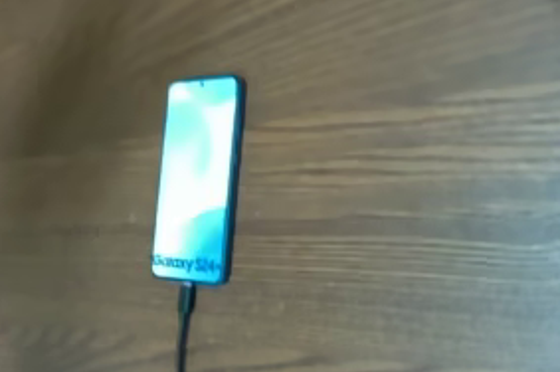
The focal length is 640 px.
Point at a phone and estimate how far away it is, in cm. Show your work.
Position in the image: (192, 238)
Endpoints: (189, 281), (207, 78)
Apparent span = √((207 − 189)² + (281 − 78)²) = 204 px
Actual span ≈ 15.7 cm
Distance from the camera = focal length × actual span / apparent span = 640 × 15.7 / 204 = 49.3 cm
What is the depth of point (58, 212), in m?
0.597
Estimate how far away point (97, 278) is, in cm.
55.7
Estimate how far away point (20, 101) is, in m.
0.650
